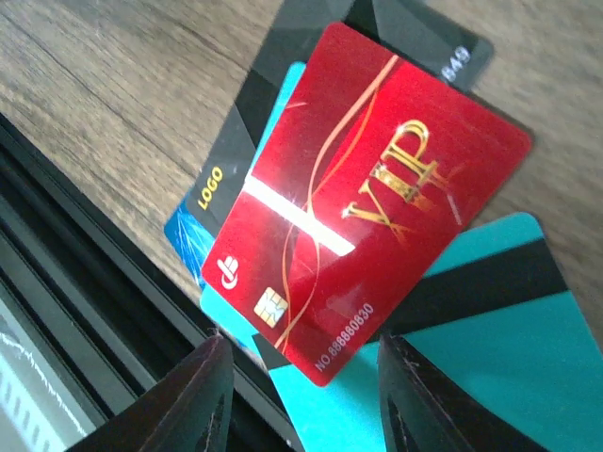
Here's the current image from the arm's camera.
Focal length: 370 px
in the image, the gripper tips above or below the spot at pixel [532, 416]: above
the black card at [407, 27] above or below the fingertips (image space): above
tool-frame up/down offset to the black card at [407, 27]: up: 3.0 inches
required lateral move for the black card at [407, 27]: right
